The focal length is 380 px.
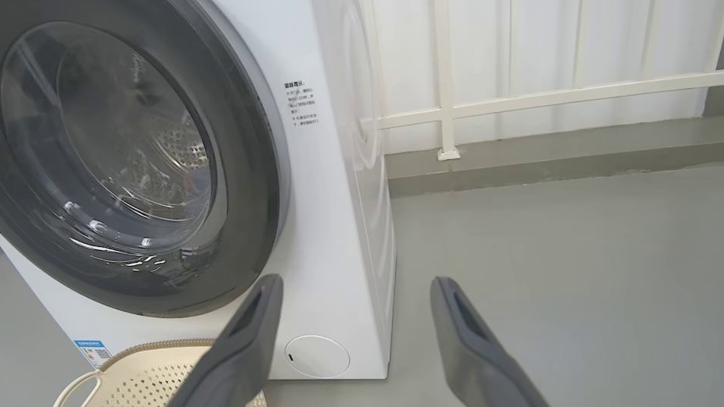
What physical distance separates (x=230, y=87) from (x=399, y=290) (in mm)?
587

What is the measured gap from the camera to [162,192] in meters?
0.51

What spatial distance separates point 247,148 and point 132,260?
28.5 centimetres

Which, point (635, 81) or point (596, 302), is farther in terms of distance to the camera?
point (635, 81)

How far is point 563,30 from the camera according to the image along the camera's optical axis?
3.608 ft

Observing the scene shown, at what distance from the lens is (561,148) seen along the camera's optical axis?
3.940 feet

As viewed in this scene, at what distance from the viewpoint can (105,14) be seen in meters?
0.36

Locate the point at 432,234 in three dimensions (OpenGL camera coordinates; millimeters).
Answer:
(190, -86, -1013)

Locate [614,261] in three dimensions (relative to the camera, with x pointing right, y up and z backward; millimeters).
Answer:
(528, -121, -787)

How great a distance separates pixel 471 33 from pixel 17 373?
1450mm

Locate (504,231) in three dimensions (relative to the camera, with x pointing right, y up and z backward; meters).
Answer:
(0.365, -0.074, -0.968)

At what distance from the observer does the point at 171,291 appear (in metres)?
0.49

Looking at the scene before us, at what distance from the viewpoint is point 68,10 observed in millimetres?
364

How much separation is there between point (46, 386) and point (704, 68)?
1854 millimetres

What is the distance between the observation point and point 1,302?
3.359 feet

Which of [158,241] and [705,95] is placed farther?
[705,95]

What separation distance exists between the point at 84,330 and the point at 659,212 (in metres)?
1.27

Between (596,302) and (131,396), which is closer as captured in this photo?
(131,396)

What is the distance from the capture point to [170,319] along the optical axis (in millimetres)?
573

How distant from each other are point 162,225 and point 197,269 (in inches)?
4.35

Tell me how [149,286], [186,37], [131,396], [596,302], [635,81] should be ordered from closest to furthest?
[186,37], [149,286], [131,396], [596,302], [635,81]

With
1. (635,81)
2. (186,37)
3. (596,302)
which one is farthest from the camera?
(635,81)

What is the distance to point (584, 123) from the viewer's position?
4.126 feet
